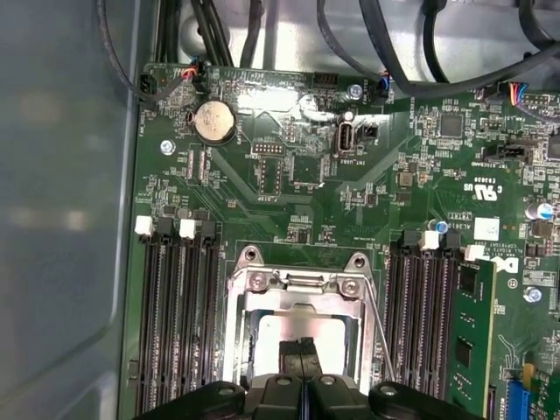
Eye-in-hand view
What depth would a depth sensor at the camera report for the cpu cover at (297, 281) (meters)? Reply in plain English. That's 0.173m.
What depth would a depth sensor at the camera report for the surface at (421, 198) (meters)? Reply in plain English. That's 0.180m.
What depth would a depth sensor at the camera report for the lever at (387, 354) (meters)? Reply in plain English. That's 0.177m.
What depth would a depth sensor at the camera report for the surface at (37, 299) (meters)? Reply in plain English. That's 0.114m.
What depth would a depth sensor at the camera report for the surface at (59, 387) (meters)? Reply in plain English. That's 0.129m.
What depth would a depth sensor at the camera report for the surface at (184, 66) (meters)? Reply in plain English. That's 0.179m.
